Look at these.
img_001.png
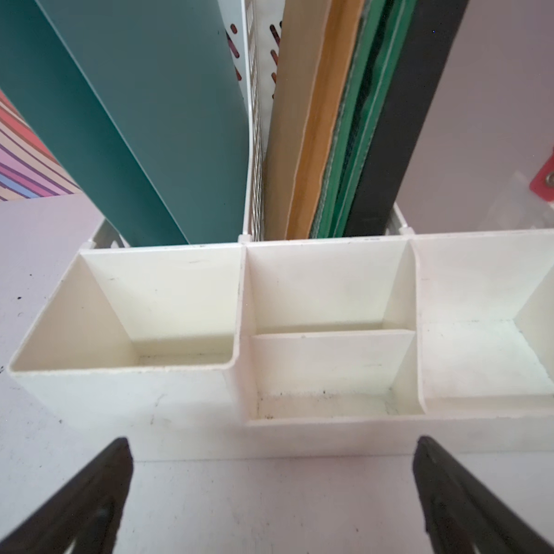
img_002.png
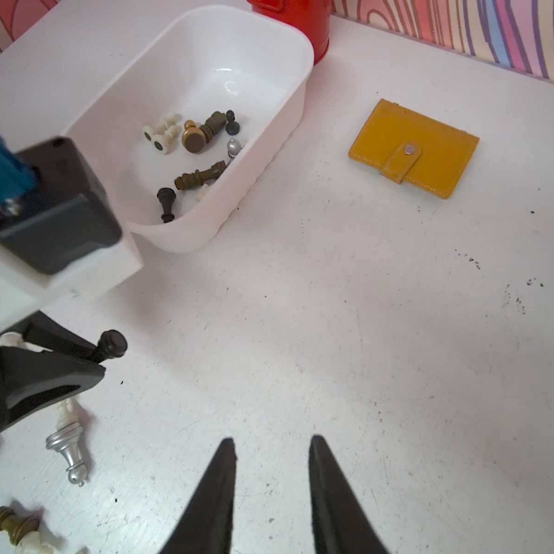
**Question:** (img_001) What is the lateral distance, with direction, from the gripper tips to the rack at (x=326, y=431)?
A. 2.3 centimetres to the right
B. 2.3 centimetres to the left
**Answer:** A.

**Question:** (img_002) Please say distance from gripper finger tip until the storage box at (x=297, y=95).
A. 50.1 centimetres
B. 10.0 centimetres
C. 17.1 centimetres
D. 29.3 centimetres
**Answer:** D.

